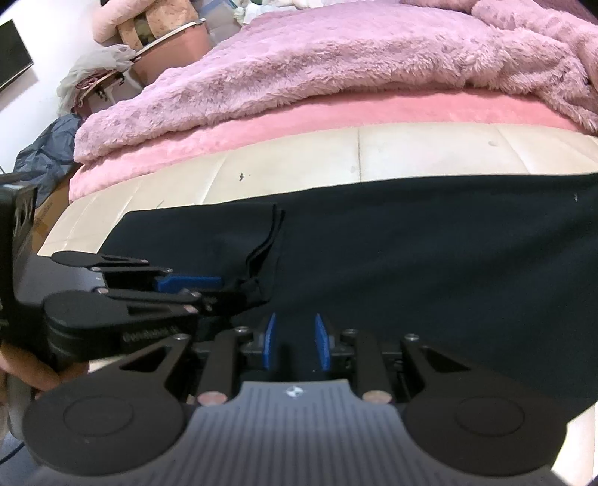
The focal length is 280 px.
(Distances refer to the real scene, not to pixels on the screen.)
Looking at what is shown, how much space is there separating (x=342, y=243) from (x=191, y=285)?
119mm

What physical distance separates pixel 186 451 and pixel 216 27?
8.075 ft

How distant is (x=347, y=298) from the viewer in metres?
0.195

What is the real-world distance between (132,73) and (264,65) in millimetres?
1989

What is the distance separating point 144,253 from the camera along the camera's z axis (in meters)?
0.300

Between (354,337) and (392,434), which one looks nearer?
(392,434)

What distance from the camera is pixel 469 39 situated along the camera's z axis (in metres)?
0.296

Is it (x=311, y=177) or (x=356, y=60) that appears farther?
(x=356, y=60)

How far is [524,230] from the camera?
0.562 feet

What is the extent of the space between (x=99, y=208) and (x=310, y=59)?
1.669ft

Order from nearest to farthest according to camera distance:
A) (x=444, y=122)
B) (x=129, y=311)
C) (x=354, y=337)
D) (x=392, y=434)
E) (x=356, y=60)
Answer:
(x=392, y=434)
(x=354, y=337)
(x=129, y=311)
(x=444, y=122)
(x=356, y=60)

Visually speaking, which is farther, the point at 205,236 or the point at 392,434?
the point at 205,236

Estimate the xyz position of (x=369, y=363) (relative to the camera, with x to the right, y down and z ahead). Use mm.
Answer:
(21, 32, 73)

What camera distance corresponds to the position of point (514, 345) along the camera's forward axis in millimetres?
136

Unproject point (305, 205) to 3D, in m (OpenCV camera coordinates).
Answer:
(0.009, -0.043, 0.265)

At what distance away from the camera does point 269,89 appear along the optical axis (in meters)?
0.412

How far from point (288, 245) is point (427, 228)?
115 mm

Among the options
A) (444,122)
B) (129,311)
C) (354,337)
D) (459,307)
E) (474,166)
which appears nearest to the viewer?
(354,337)

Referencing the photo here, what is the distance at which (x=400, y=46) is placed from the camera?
1.083 ft

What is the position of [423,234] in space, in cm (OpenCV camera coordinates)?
(9.7, -1.3, 19.8)

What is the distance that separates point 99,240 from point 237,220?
31.1 cm

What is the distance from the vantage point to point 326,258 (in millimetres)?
216

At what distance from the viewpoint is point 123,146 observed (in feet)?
1.839
